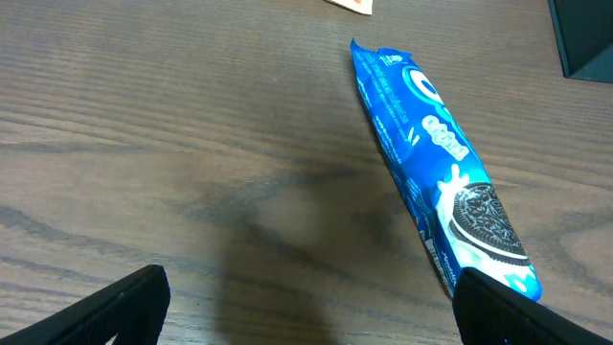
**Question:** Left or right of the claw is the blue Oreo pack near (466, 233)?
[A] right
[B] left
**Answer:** [A]

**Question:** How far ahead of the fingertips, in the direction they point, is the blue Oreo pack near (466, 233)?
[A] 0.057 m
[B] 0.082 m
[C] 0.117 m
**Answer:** [A]

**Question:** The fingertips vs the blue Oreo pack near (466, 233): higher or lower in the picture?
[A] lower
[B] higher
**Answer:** [A]

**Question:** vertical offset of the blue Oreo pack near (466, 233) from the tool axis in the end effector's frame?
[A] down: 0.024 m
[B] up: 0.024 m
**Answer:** [A]

